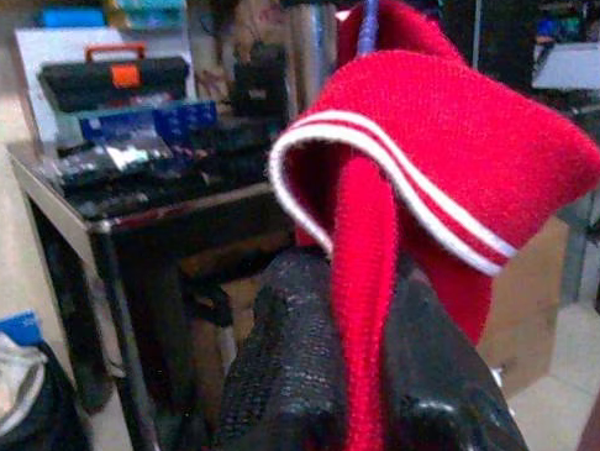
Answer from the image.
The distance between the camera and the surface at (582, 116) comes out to 101.5 cm.
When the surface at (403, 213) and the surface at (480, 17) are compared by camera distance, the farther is the surface at (480, 17).
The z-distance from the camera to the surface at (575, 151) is 9.2 cm.
